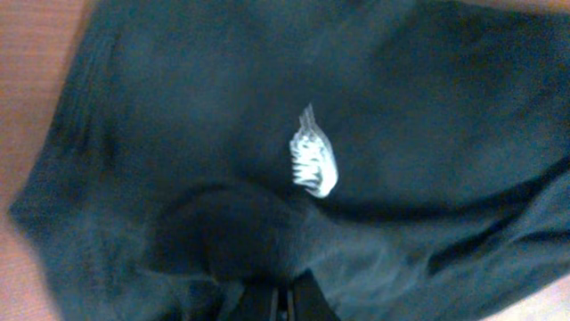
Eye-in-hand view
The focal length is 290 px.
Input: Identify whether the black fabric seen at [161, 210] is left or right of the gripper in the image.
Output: left
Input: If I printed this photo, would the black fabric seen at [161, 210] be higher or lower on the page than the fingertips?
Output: higher
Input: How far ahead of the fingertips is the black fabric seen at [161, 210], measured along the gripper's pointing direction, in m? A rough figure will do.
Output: about 0.05m
